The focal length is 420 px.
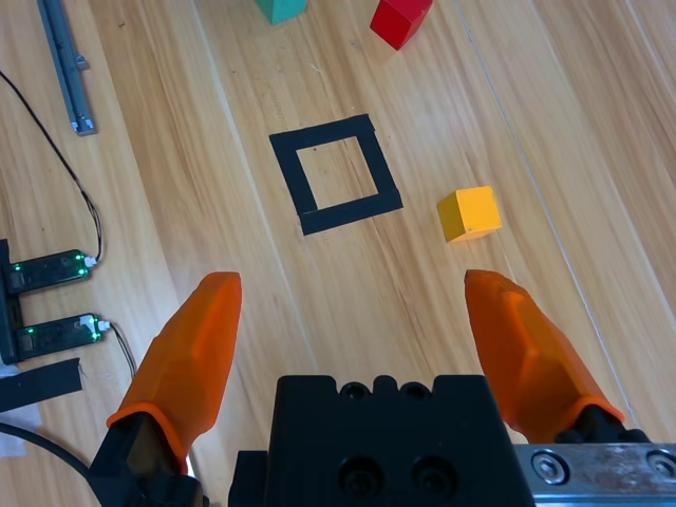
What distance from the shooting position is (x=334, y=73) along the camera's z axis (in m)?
0.416

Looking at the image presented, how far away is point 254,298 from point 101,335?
121mm

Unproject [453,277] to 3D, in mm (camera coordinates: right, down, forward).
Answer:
(112, 14, 400)

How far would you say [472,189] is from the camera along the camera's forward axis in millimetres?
378

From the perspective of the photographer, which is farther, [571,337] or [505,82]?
[505,82]

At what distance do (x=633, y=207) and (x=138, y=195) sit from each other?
1.694 feet

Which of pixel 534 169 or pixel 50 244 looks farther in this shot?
pixel 534 169

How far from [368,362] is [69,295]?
9.88 inches

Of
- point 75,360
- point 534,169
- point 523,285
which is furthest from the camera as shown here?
point 534,169

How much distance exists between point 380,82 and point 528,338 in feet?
1.240

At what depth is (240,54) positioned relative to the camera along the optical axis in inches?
15.68

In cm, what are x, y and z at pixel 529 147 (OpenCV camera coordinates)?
(21.0, -12.6, 45.0)

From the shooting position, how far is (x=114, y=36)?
14.74 inches

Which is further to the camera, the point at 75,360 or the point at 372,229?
the point at 372,229

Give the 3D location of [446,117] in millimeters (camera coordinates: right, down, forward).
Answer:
(114, -152, 434)

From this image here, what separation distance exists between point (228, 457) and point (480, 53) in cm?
48.1

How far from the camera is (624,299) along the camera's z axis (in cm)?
43.6

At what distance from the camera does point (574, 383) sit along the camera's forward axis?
0.315ft

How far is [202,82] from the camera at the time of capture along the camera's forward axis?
1.260 ft

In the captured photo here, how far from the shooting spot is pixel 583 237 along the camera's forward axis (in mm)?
441

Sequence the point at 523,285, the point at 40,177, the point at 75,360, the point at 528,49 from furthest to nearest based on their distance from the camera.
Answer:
the point at 528,49
the point at 523,285
the point at 40,177
the point at 75,360

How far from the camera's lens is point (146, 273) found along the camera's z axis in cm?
34.1

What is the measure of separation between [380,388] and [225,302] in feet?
0.193
